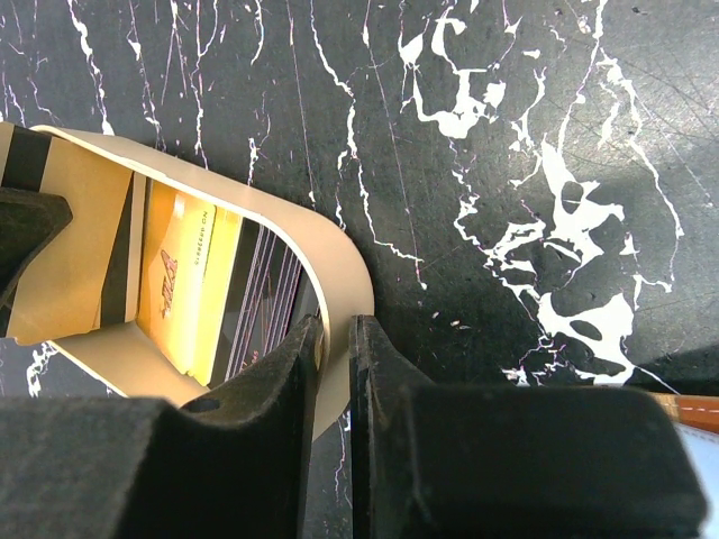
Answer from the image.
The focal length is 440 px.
The distance between the camera and the point at (199, 270) comes out to 197 mm.
Of the point at (184, 318) and the point at (321, 218), the one sitting further away is the point at (184, 318).
Checking the point at (691, 56) against the point at (154, 28), the one with less depth is the point at (691, 56).
The distance from the point at (691, 56) to the point at (89, 161) is 217 mm.
Of the point at (89, 161) and the point at (162, 175), the shallower in depth is the point at (162, 175).
Between the point at (199, 270) and the point at (184, 318), the distance is 26 mm.
